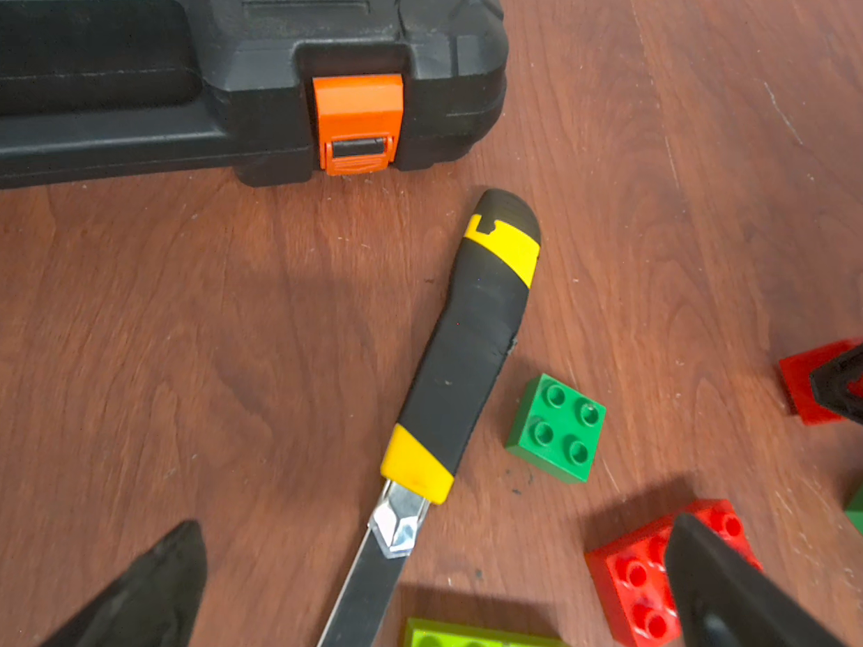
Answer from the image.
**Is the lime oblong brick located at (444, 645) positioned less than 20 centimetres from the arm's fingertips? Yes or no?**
Yes

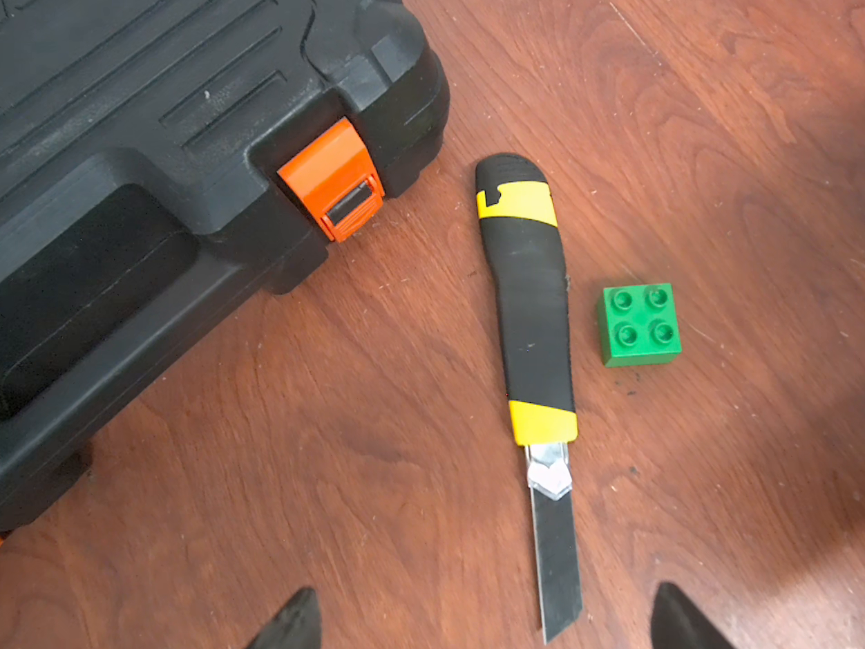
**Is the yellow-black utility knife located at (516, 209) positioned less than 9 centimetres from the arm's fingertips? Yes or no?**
No

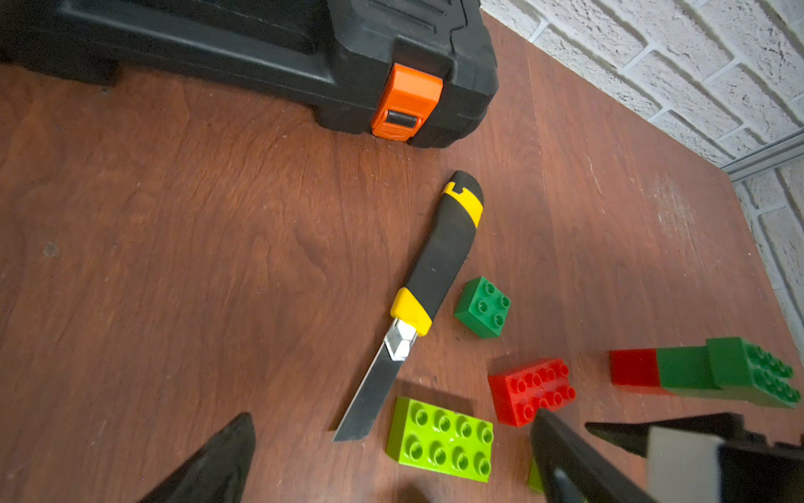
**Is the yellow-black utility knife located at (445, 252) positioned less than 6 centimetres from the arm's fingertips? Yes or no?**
No

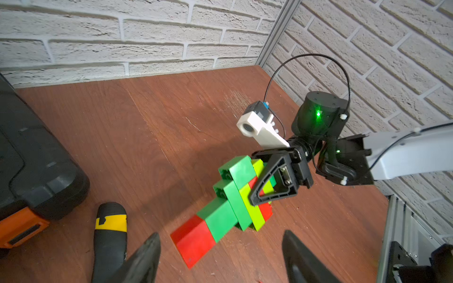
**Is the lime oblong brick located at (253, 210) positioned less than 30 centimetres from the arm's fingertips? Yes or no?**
Yes

